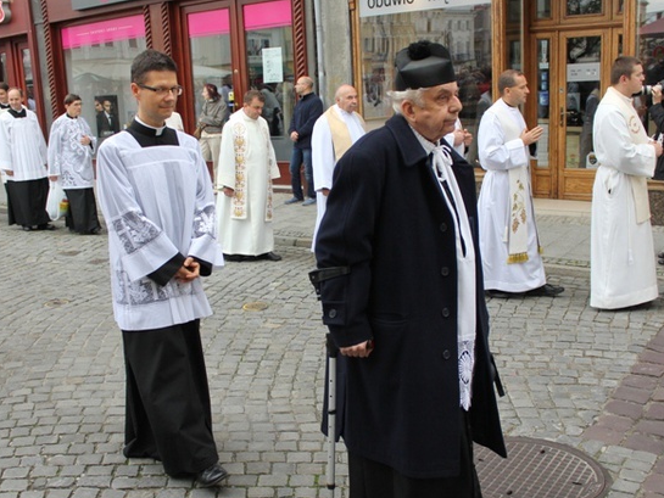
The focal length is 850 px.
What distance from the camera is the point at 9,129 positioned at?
12.6 metres

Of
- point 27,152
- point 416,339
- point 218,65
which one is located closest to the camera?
point 416,339

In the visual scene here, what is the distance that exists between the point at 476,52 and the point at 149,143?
349 inches

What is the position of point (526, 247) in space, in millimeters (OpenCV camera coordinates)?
(1712, -10, 7520)

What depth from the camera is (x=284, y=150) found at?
14698 millimetres

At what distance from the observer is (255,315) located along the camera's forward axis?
7262mm

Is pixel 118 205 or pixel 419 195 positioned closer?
pixel 419 195

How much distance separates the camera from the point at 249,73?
1476cm

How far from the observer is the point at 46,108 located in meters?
18.6

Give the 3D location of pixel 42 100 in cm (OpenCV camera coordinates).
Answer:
(-633, -324, 1852)

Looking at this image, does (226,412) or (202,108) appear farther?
(202,108)

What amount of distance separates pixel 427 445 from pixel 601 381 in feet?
8.88

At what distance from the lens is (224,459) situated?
14.7 ft

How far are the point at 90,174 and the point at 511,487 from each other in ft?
30.2

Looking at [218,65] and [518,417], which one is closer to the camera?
[518,417]

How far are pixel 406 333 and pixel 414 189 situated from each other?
52 centimetres

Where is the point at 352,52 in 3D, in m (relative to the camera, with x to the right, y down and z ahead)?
(0.32, -3.04, 13.27)

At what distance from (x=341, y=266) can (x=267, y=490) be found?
1560mm

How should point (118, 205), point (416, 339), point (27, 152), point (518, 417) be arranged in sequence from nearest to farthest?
point (416, 339) < point (118, 205) < point (518, 417) < point (27, 152)

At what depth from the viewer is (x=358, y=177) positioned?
3058mm

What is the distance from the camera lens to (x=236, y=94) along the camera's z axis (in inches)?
587

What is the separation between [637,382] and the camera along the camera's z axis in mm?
5411

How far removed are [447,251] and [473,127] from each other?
986 cm
